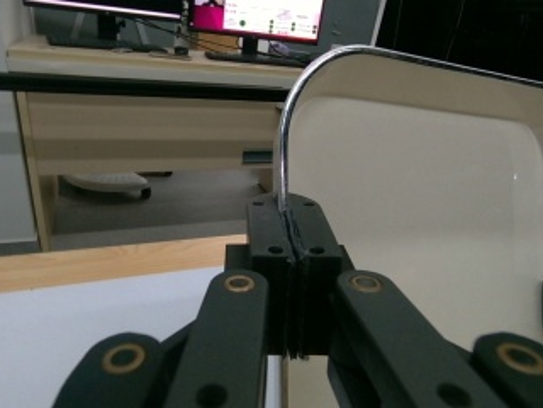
- depth of the tray at pixel x=425, y=186: 17.8 cm
- depth of the spot at pixel x=353, y=104: 17.1 cm
- depth of the spot at pixel x=289, y=339: 8.3 cm
- depth of the spot at pixel x=78, y=245: 139.9 cm
- depth of the spot at pixel x=301, y=294: 8.1 cm
- depth of the spot at pixel x=155, y=31: 180.9 cm
- the spot at pixel x=414, y=184 compared to the spot at pixel x=121, y=148, nearer: the spot at pixel x=414, y=184
